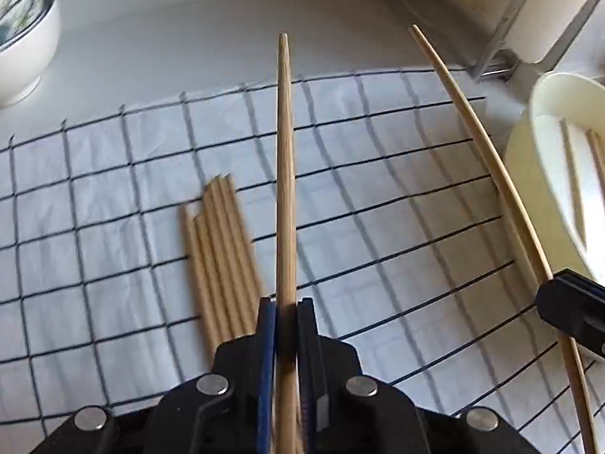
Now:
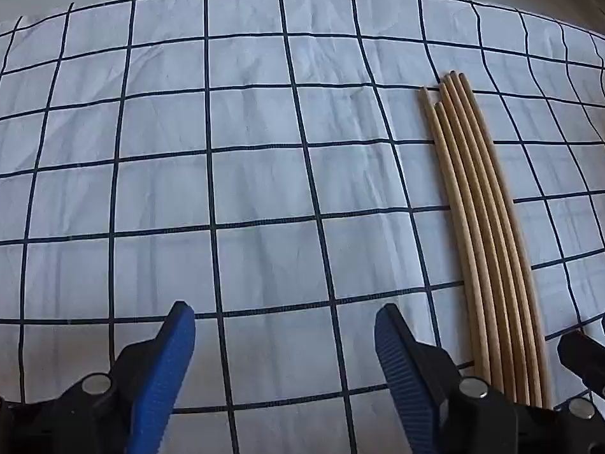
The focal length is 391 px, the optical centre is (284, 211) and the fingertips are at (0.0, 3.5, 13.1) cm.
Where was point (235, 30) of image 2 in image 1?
[34, 183]
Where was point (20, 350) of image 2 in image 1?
out of view
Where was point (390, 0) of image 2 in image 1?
[158, 118]
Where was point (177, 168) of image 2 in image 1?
[3, 314]
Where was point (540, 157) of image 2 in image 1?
[315, 239]
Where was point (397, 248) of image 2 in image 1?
[152, 360]
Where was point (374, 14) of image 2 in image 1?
[144, 137]
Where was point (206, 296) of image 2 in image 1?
[32, 406]
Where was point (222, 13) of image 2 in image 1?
[24, 168]
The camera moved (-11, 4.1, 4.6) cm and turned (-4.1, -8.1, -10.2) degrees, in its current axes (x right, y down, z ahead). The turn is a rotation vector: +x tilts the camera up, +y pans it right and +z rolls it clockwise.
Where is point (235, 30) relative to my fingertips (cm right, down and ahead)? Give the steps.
In image 1: (34, 183)
Lens distortion: too large to triangulate
Depth: about 21.5 cm
Right of the camera: about -3.0 cm
Down from the camera: about -10.8 cm
Offset = (right, down, depth) - fingertips = (-3.0, -10.8, 21.5) - (0.0, 3.5, 13.1) = (-3.0, -14.3, 8.4) cm
Between the fingers? no
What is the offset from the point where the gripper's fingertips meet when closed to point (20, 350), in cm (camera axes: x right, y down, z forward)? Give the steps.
In image 1: out of view, so can't triangulate
Depth: about 13.8 cm
Right of the camera: about -11.9 cm
Down from the camera: about 6.3 cm
Offset = (right, down, depth) - fingertips = (-11.9, 6.3, 13.8) - (0.0, 3.5, 13.1) = (-11.9, 2.8, 0.7) cm
Between the fingers? no
